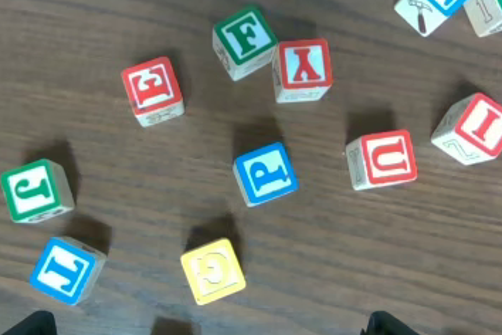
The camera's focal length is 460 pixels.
Reading the photo as a north-up map, which of the blue-framed cube near (264, 169) or the yellow cube near (210, 264) would you reach first when walking in from its northern edge?
The blue-framed cube.
If this photo were rotated a quarter turn counterclockwise, would the red-framed cube near (151, 81) end up below or above the blue-framed cube near (264, 169)?
Below.
If I drag the red-framed cube near (151, 81) straight toward the blue-framed cube near (264, 169), which way does it move in the image, left or right?
Right.
A scanner reads this picture one horizontal line at a time, beginning with the bottom line. Which of the red-framed cube near (151, 81) or the blue-framed cube near (264, 169) does it reach first?
The blue-framed cube.
